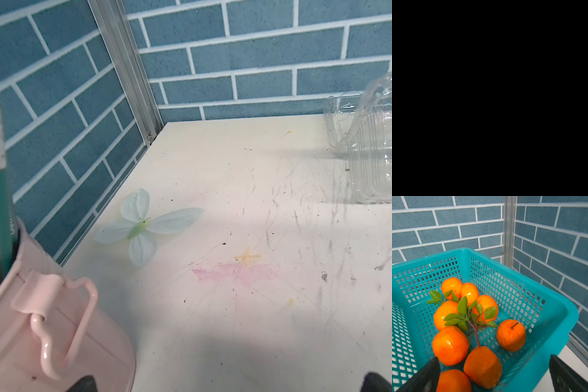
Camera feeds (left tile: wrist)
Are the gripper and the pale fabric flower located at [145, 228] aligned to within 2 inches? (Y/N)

N

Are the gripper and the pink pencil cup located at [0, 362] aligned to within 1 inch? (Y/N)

N

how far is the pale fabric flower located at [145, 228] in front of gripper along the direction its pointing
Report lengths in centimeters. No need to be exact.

Ignoring sideways offset, the pale fabric flower located at [145, 228] is ahead of the fingertips along the gripper's pointing direction by 19 centimeters.

